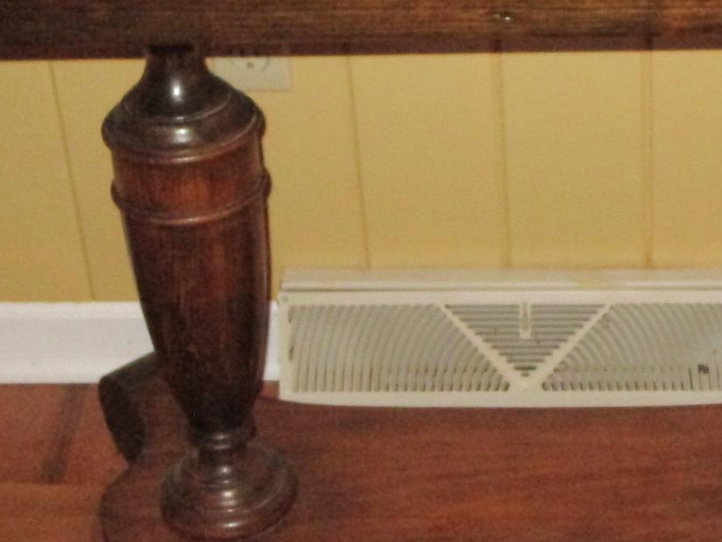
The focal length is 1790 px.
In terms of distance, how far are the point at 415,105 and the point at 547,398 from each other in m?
0.30

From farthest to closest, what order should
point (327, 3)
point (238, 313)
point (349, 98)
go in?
point (349, 98)
point (238, 313)
point (327, 3)

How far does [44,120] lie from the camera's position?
5.61 ft

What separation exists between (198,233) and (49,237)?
52cm

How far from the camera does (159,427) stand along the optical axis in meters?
1.63

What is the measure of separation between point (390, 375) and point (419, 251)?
0.43ft

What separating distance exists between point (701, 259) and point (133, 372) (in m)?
0.55

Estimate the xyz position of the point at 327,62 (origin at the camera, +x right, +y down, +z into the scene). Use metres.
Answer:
(-0.03, -0.19, 1.63)

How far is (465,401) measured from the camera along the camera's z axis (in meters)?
1.68

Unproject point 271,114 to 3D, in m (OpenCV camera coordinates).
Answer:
(-0.08, -0.15, 1.67)

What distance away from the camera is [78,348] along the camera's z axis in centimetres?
187

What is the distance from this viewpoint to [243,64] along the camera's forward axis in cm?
165

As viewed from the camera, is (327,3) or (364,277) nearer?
(327,3)

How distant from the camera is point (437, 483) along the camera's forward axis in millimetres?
1528

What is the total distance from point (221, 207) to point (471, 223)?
461mm

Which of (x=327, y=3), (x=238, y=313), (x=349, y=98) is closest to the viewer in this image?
(x=327, y=3)

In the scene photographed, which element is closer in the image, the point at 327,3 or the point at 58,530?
the point at 327,3

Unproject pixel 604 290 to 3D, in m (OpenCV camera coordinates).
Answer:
(0.23, 0.02, 1.71)

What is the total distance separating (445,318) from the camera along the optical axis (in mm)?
1722

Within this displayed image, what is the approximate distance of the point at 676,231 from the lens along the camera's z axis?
1.71 m

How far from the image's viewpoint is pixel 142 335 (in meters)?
1.84

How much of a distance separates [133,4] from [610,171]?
2.41ft

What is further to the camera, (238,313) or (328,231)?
(328,231)
